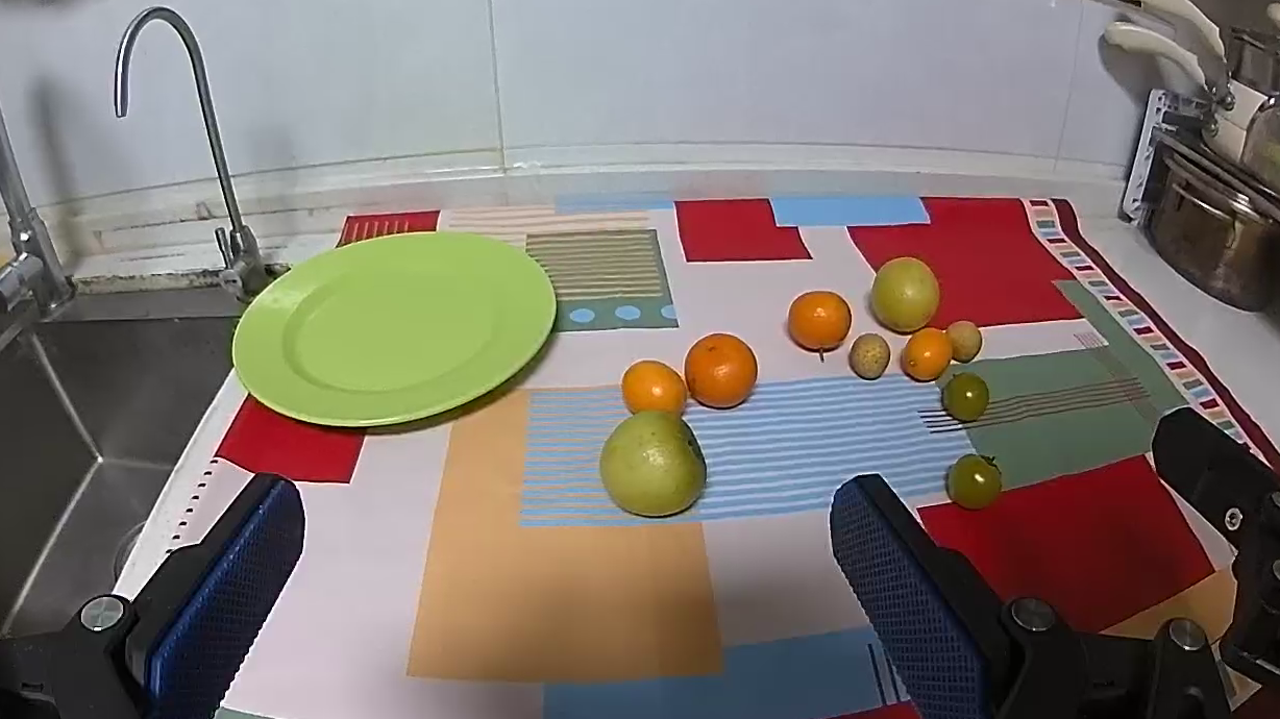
(1) Across, is the green apple located at (x=653, y=465) bigger than 2.1 centimeters? Yes or no?
Solution: Yes
(2) Determine whether the small orange located at (x=721, y=371) is narrower than 6.6 centimeters. Yes or no?
Solution: Yes
(3) Of the small orange located at (x=721, y=371) and the green apple located at (x=653, y=465), which one is farther from the camera?
Solution: Probably the small orange.
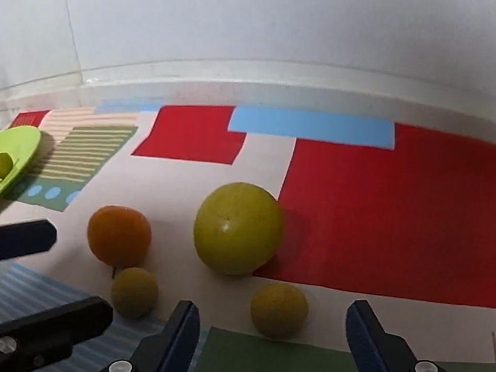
(4) Across, is the large green fruit located at (x=237, y=227) bigger than 7.8 centimeters? Yes or no?
Solution: No
(5) Of the large green fruit located at (x=237, y=227) and the green plate located at (x=19, y=140), which one is farther from the camera?
Solution: Probably the green plate.
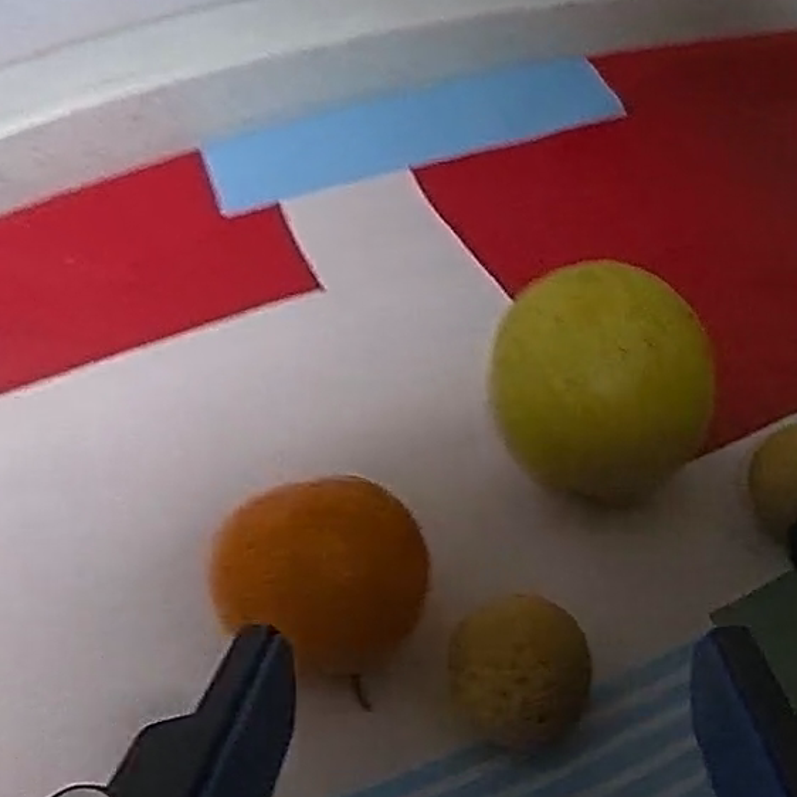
(6) Across, is the yellow-green round fruit located at (x=600, y=375) bigger than 1.9 centimeters? Yes or no?
Solution: Yes
